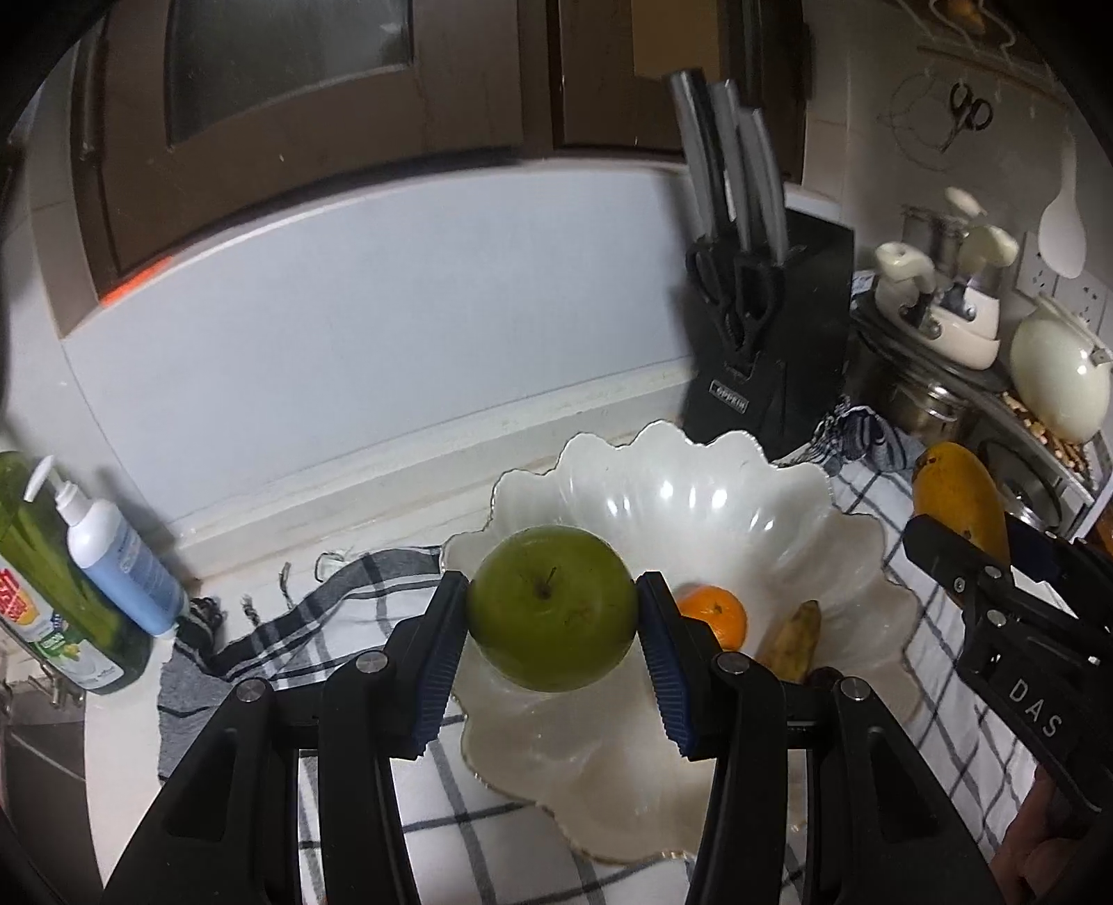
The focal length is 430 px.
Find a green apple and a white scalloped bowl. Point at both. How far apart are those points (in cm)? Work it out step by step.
Green apple: at (554, 608), depth: about 10.0 cm
White scalloped bowl: at (695, 488), depth: about 30.4 cm
Offset in the image plane: about 10.8 cm
Depth offset = 30.4 - 10.0 = 20.4 cm
Straight-line distance = sqrt(offset in the image plane^2 + depth offset^2) = sqrt(10.8^2 + 20.4^2) = 23.1 cm
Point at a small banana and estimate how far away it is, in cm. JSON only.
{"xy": [790, 642], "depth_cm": 21.4}
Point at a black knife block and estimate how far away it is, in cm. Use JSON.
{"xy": [764, 349], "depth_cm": 29.6}
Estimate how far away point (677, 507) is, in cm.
30.5
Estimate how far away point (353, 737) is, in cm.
5.4
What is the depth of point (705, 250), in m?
0.27
